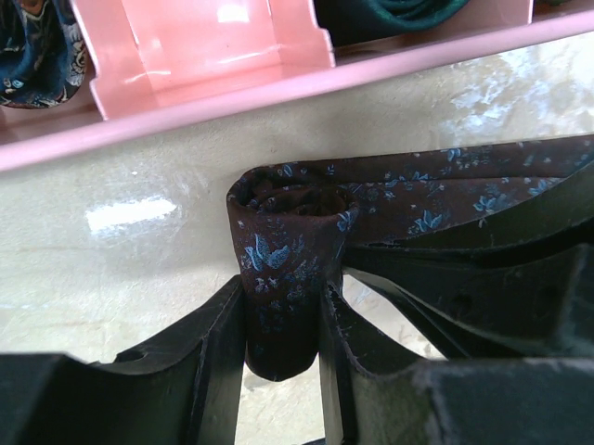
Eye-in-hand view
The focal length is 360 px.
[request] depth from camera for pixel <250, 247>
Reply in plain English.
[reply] The camera sees pixel <250, 247> at a depth of 117 mm.
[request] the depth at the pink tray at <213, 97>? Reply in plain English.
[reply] From where the picture was taken, the pink tray at <213, 97> is about 88 mm away.
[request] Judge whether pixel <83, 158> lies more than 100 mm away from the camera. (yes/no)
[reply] Yes
